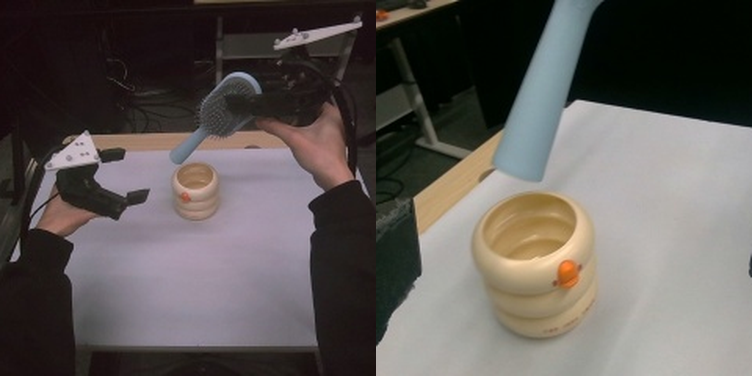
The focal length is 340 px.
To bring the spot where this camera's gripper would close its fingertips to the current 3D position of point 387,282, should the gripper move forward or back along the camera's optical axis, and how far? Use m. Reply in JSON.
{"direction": "back", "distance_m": 0.045}

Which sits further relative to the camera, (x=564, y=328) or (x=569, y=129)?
(x=569, y=129)

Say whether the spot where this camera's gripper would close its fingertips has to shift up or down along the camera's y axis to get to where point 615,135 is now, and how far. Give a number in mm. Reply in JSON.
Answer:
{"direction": "up", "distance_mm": 95}

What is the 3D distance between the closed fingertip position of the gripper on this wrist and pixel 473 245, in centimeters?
18.0

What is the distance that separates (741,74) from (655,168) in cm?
36.0

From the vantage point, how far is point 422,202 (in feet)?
1.66

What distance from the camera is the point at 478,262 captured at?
0.861ft

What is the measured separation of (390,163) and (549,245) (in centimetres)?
182.1

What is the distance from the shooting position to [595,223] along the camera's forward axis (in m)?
0.41

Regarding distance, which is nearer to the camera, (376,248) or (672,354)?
(376,248)

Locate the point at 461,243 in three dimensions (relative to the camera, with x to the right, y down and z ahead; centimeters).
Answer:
(-12.4, 6.7, 40.6)

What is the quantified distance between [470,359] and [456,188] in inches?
11.33

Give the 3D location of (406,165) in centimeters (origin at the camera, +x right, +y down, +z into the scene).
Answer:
(-86.6, -12.5, 184.3)

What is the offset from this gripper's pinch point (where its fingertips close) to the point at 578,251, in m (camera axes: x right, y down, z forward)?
(0.005, 0.041, 0.146)

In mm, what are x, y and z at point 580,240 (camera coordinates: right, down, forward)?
(13, 41, 265)

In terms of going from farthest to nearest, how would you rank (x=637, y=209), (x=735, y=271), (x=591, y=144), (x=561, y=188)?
(x=591, y=144) → (x=561, y=188) → (x=637, y=209) → (x=735, y=271)

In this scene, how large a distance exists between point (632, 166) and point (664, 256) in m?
0.17

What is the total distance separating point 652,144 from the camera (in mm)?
536

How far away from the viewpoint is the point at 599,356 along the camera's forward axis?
29.0 cm

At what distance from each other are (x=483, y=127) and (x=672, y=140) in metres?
1.75

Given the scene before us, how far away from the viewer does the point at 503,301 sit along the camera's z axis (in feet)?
0.90

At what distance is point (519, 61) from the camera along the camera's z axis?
4.329ft

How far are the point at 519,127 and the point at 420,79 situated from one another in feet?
6.56

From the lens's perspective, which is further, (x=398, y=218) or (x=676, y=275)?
(x=676, y=275)

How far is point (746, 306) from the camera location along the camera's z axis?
1.032 ft

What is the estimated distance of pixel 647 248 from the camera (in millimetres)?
377

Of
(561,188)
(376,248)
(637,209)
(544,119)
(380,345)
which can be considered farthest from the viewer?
(561,188)
